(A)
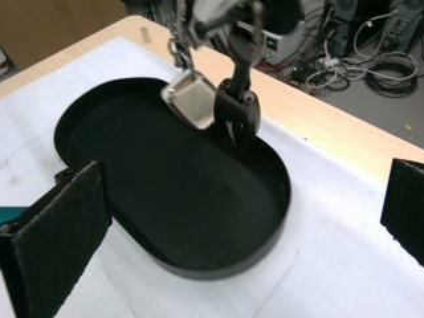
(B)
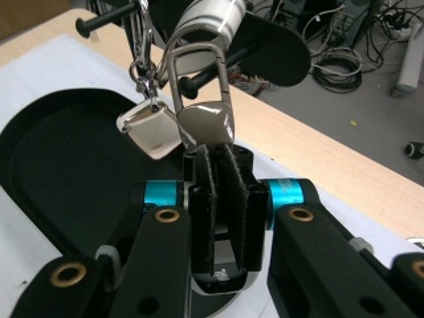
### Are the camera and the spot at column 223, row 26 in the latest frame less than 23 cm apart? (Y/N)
Y

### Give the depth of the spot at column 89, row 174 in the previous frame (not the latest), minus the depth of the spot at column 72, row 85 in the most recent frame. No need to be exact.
-29 cm

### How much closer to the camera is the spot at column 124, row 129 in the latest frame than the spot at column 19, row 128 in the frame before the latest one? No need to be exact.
20 cm

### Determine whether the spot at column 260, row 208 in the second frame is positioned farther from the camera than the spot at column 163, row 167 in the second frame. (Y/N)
N

